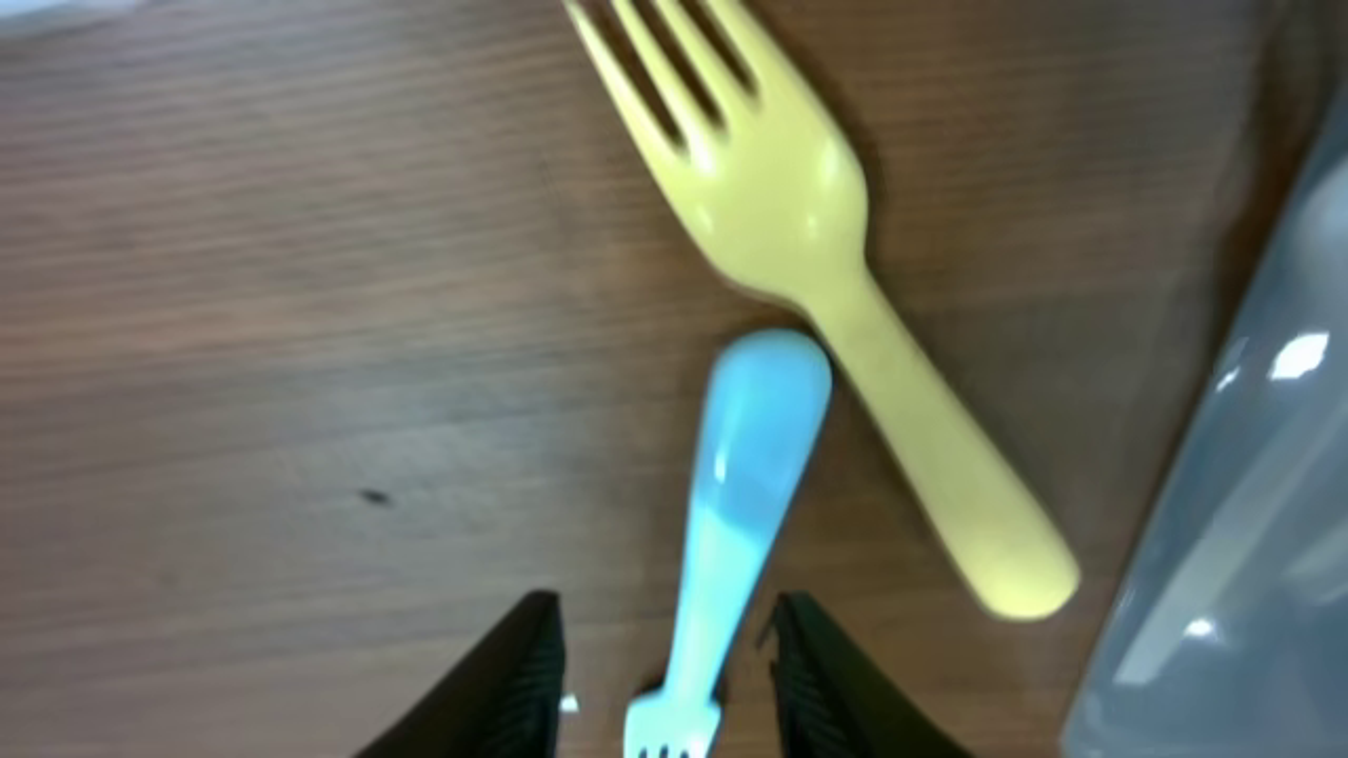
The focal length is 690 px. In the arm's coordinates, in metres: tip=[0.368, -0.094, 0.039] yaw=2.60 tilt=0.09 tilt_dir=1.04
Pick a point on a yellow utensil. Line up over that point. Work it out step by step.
Yellow utensil: at (761, 180)
Spot straight below the gripper: (672, 418)
Gap right in the picture ~ 0.015 m
Gap up in the picture ~ 0.050 m
Picture right, in the arm's axes = (cos(yaw), sin(yaw)) = (cos(2.60), sin(2.60)) = (-0.857, 0.516)
Picture up, in the arm's axes = (-sin(yaw), cos(yaw)) = (-0.516, -0.857)
Move = gap right * picture right + gap up * picture up = 0.015 * (-0.857, 0.516) + 0.050 * (-0.516, -0.857) = (-0.039, -0.035) m
Goal = tip + move = (0.368, -0.094) + (-0.039, -0.035) = (0.329, -0.129) m
Distance to move = sqrt((-0.039)**2 + (-0.035)**2) = 0.052 m
Lined up before the move (within 0.02 m)? 0.052 >= 0.02, so no
